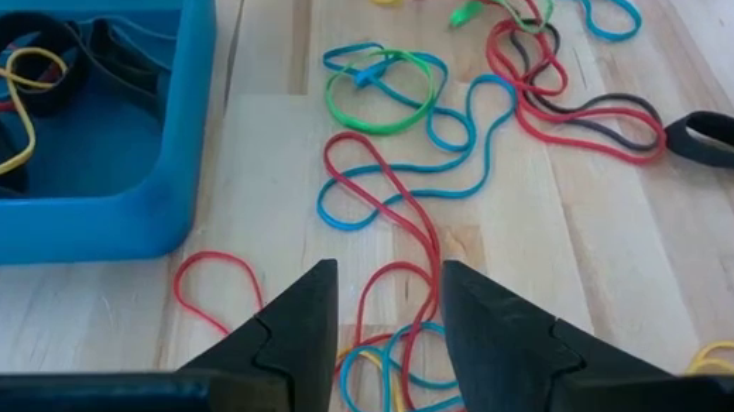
[request] Report the point-to-point distance between the spot at (40, 93) and the spot at (136, 325). (in m) Format: JSON
[reply] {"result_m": 0.13}
[request] Please determine whether the spot at (40, 93) is closer to the camera than the spot at (75, 323). Format: JSON
[reply] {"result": false}
[request] Compute the depth of the spot at (136, 325) in camera coordinates. (in m) Format: JSON
[reply] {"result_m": 0.19}
[request] hey which is further back, the spot at (312, 394) or the spot at (264, 96)
Format: JSON
[reply] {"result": "spot at (264, 96)"}
[request] How far is the spot at (160, 219) from the spot at (424, 288) in m? Format: JSON
[reply] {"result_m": 0.11}
[request] From the camera's point of view, which is nearer: the spot at (160, 219) or the spot at (424, 288)? Format: JSON
[reply] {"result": "spot at (160, 219)"}
[request] The spot at (75, 323) is how far from the spot at (264, 96) in m? Format: JSON
[reply] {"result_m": 0.14}
